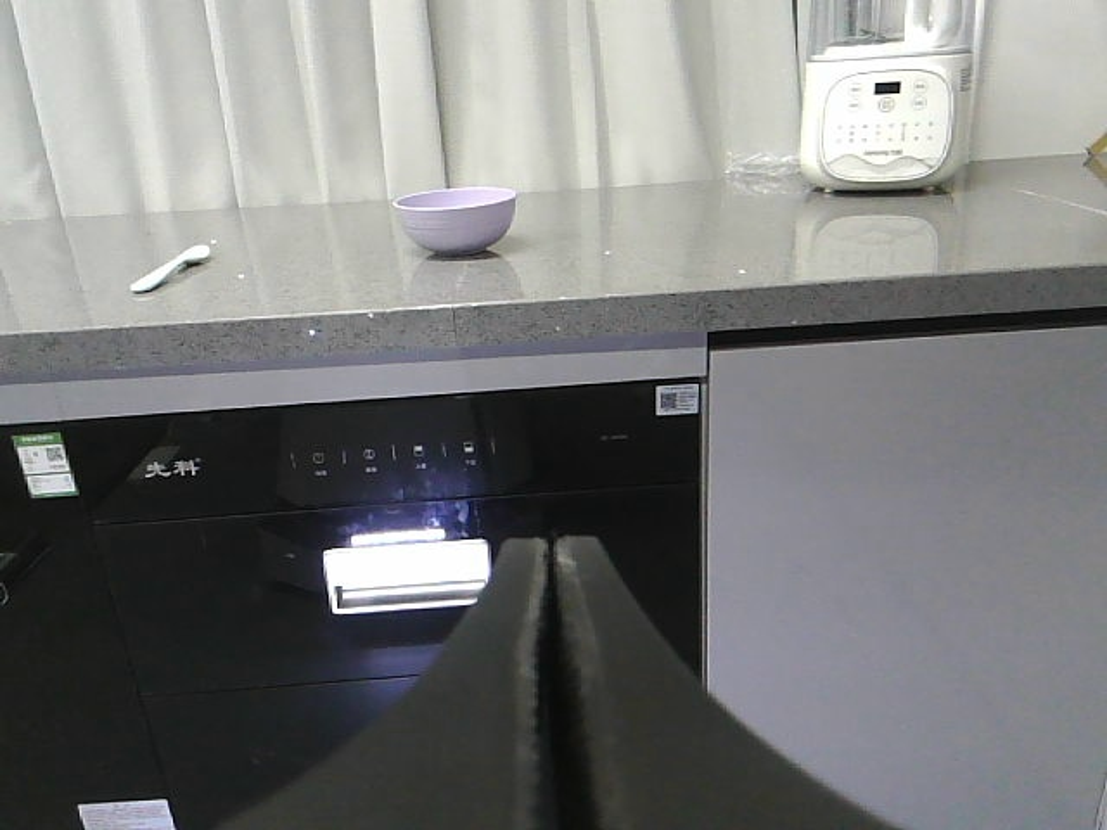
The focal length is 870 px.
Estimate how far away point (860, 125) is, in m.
1.076
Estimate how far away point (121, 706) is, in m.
0.918
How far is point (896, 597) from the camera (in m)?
0.891
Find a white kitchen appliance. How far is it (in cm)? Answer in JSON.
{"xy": [889, 61], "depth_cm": 105.0}
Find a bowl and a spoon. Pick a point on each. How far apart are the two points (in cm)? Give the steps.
Bowl: pixel (455, 220), depth ≈ 87.8 cm
Spoon: pixel (194, 255), depth ≈ 96.2 cm
Difference across the image ≈ 29.6 cm
Depth difference = 96.2 - 87.8 = 8.4 cm
Straight-line distance = sqrt(difference across the image^2 + depth difference^2) = sqrt(29.6^2 + 8.4^2) = 30.8 cm
